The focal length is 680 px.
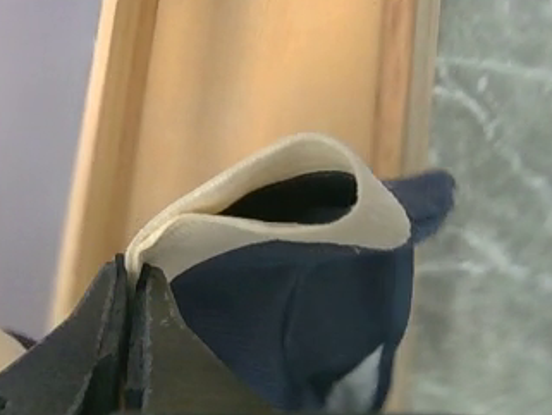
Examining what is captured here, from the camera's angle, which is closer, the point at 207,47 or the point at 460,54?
the point at 460,54

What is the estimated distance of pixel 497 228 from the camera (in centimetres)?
39.5

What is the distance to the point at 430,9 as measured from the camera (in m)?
0.416

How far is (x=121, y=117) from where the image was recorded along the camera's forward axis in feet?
1.642

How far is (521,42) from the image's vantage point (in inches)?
16.08

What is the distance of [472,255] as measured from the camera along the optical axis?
1.308 feet

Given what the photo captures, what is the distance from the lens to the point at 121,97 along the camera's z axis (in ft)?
1.640

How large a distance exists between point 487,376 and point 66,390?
1.120 feet

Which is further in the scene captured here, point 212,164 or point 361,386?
point 212,164

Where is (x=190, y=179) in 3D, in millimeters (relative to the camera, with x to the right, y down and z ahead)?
(-63, -20, 488)

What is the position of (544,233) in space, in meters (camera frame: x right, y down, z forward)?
(0.140, 0.014, 0.385)

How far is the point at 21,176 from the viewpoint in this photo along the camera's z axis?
1.649ft

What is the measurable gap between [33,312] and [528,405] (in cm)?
34.9

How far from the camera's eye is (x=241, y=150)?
47.3 cm

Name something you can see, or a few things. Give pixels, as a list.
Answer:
- underwear (305, 298)

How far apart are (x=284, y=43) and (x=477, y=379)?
246 mm

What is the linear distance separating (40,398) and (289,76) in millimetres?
410

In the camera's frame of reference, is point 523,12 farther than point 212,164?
No
